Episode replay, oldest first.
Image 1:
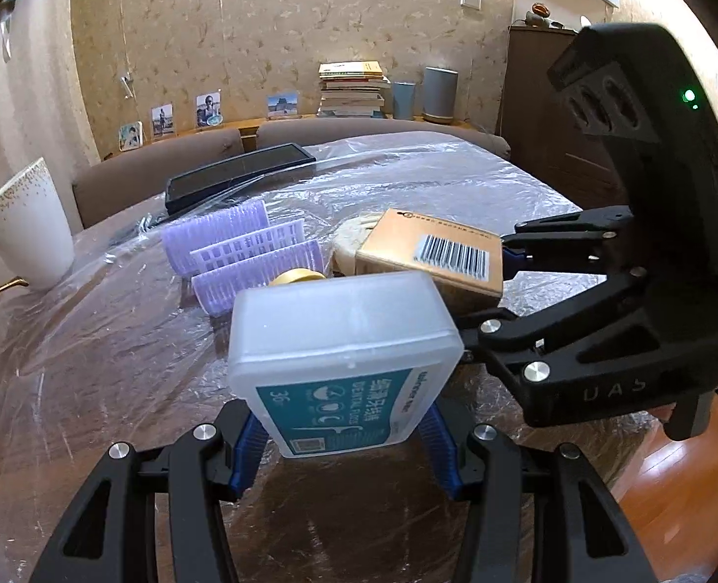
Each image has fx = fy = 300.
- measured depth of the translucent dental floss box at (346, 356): 59 millimetres
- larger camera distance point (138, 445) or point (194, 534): point (138, 445)
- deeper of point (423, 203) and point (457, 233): point (423, 203)
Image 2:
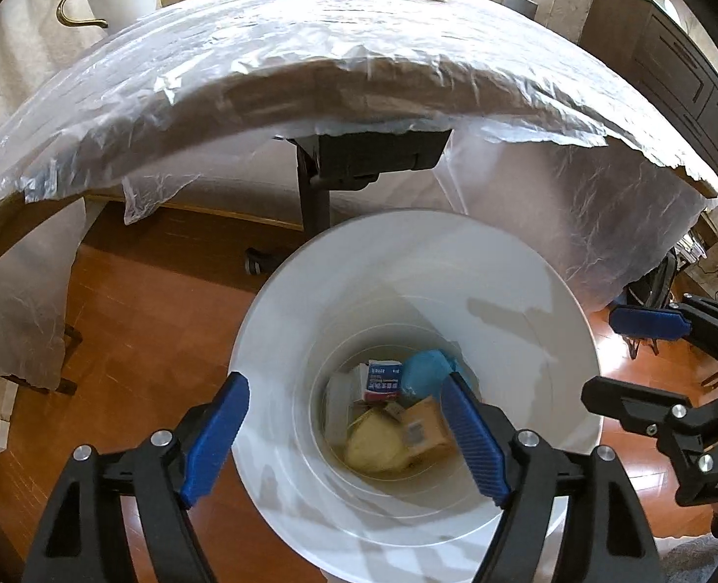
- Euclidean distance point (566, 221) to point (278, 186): 621 millimetres
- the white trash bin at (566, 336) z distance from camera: 197 millimetres
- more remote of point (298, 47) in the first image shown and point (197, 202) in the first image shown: point (298, 47) in the first image shown
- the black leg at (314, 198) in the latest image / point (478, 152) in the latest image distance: 337 millimetres
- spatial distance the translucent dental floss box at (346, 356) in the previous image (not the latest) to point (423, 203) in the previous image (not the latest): 219 millimetres
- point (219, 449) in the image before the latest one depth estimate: 66 millimetres
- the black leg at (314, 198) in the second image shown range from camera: 526 millimetres
